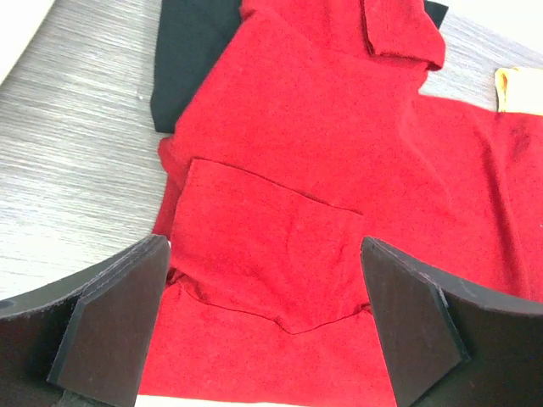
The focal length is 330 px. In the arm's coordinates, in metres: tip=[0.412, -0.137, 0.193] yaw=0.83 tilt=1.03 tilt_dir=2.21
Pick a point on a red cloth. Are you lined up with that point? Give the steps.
Red cloth: at (314, 131)
Spot straight below the gripper: (213, 246)
Error right in the image ≈ 0.079 m
Error up in the image ≈ 0.100 m
Image right, in the arm's axes = (cos(yaw), sin(yaw)) = (cos(0.83), sin(0.83)) = (0.675, 0.738)
Image up, in the arm's axes = (-sin(yaw), cos(yaw)) = (-0.738, 0.675)
Move = error right × image right + error up × image up = 0.079 × (0.675, 0.738) + 0.100 × (-0.738, 0.675) = (-0.020, 0.126) m
Target = tip + move = (0.412, -0.137) + (-0.020, 0.126) = (0.392, -0.011) m
Distance to move = √((-0.020)² + 0.126²) = 0.128 m
Lined up (within 0.02 m)? 0.128 ≥ 0.02, so no
